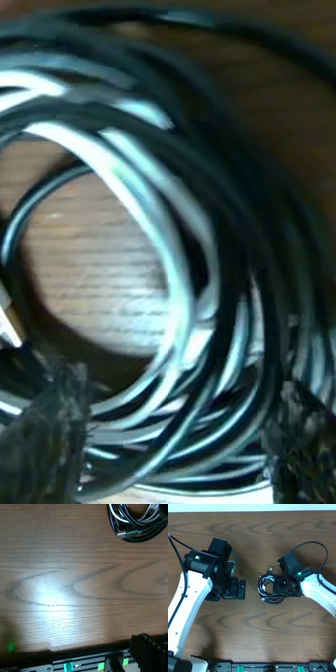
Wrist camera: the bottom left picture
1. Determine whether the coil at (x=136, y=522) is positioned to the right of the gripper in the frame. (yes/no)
Yes.
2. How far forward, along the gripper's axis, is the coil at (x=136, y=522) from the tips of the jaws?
184 millimeters.
